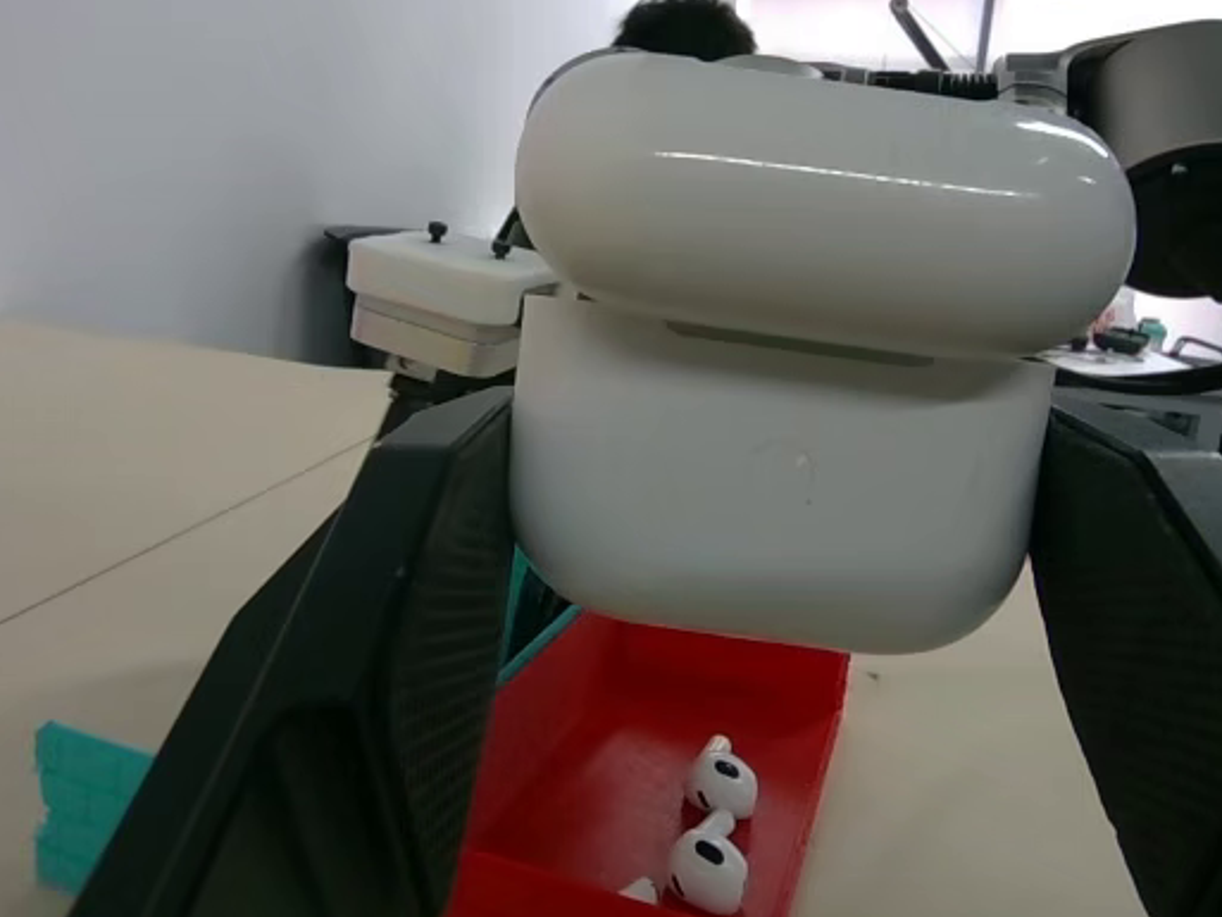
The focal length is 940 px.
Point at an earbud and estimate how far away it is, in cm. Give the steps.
Pixel: (708, 868)
Edges: (670, 863), (746, 863)
Size in the image = 746 - 670 = 76 px
Physical size ~ 1.8 cm
Depth = focal length * physical size / size in the image = 940 * 1.8 / 76 = 22.3 cm
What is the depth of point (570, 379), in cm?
8.6
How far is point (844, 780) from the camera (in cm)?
28.0
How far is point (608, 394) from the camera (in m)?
0.086
